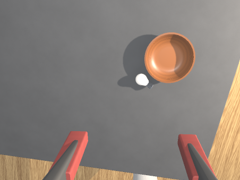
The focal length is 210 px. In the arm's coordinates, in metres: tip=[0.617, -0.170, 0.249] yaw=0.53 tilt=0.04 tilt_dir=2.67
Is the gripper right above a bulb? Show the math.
Bulb: pixel (143, 80)
Where the gripper would land: (138, 56)
Gap right in the image ≈ 0.012 m
Gap up in the image ≈ -0.043 m
Image right, in the arm's axes = (cos(yaw), sin(yaw)) = (cos(0.53), sin(0.53)) = (0.863, 0.506)
Image up, in the arm's axes = (-sin(yaw), cos(yaw)) = (-0.506, 0.863)
Move = gap right × image right + gap up × image up = 0.012 × (0.863, 0.506) + (-0.043) × (-0.506, 0.863) = (0.032, -0.031) m
Target = tip + move = (0.617, -0.170) + (0.032, -0.031) = (0.649, -0.201) m
Distance to move = √(0.032² + (-0.031)²) = 0.045 m
Lined up (within 0.02 m)? 0.045 ≥ 0.02, so no
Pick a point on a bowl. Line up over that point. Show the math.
Bowl: pixel (169, 57)
Where the gripper would land: (138, 56)
Gap right in the image ≈ 0.061 m
Gap up in the image ≈ 0.000 m
Image right, in the arm's axes = (cos(yaw), sin(yaw)) = (cos(0.53), sin(0.53)) = (0.863, 0.506)
Image up, in the arm's axes = (-sin(yaw), cos(yaw)) = (-0.506, 0.863)
Move = gap right × image right + gap up × image up = 0.061 × (0.863, 0.506) + 0.000 × (-0.506, 0.863) = (0.053, 0.031) m
Target = tip + move = (0.617, -0.170) + (0.053, 0.031) = (0.670, -0.139) m
Distance to move = √(0.053² + 0.031²) = 0.061 m
Lined up to begin with (within 0.02 m)? 0.061 ≥ 0.02, so no
